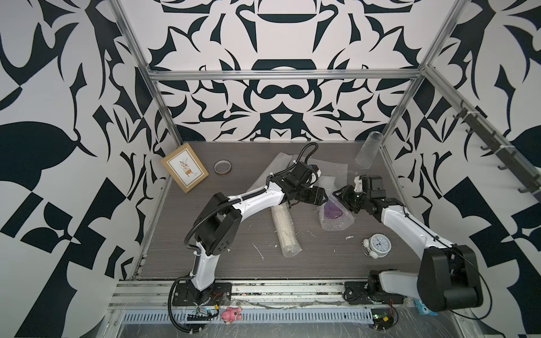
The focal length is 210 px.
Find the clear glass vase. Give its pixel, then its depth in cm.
(365, 157), 109.0 cm
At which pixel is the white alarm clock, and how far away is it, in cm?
(378, 245), 82.6 cm
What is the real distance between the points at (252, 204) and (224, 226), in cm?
9.0
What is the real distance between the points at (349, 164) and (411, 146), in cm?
29.1
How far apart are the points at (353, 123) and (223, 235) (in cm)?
98.1
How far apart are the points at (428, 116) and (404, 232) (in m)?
0.633
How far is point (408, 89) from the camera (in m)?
0.997
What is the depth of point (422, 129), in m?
0.951
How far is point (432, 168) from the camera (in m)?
0.892
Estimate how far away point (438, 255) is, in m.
0.428
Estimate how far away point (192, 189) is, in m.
1.016
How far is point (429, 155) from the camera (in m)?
0.901
